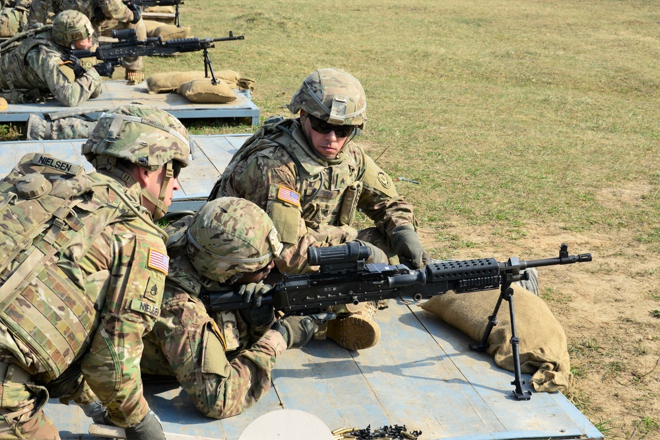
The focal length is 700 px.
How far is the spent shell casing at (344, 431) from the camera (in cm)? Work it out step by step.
Opposite edges: (331, 433), (358, 428)
Physical size: about 14.4 cm
Apparent size = sqrt((358 - 331)^2 + (433 - 428)^2) = 27 px
Distance = focal length * physical size / apparent size = 700 * 14.4 / 27 = 373.3 cm
